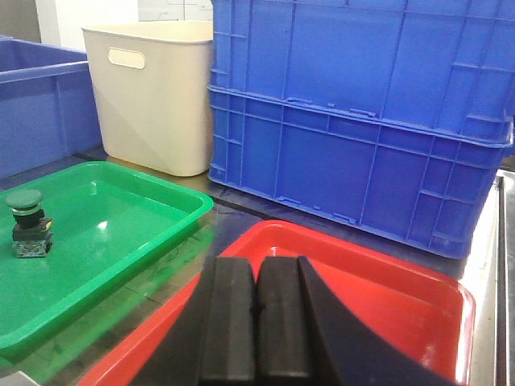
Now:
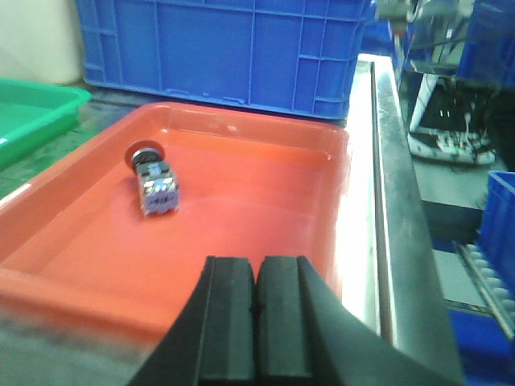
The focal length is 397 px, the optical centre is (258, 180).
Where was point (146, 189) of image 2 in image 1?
hidden
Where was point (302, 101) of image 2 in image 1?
[418, 233]
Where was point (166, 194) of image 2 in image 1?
hidden
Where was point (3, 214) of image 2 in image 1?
[128, 352]
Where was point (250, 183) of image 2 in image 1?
hidden
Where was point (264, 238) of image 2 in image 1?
out of view
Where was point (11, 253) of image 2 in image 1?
out of view
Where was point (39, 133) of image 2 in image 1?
[166, 242]
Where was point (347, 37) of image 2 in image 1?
[476, 182]
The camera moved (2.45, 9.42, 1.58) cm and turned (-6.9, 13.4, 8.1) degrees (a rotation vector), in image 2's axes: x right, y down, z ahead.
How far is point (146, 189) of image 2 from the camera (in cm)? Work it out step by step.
Match in image 1: hidden, so can't triangulate
Estimated depth ~ 32.5 cm
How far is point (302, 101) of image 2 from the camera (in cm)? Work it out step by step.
Match in image 1: (418, 233)
Lens distortion: small
Corrected for the turn = (418, 233) rotated by (6.9, -13.4, -8.1) degrees = (319, 168)
Disparity in y = 168 - 101 = 67 px
Pixels from centre = 168 - 180 = -12 px
Depth = (focal length * move down - pixels from centre * move ahead) / disparity = (397 * 9.42 - (-12) * 1.58) / 67 = (3739.74 - (-18.96)) / 67 = 3758.7 / 67 = 56.1 cm
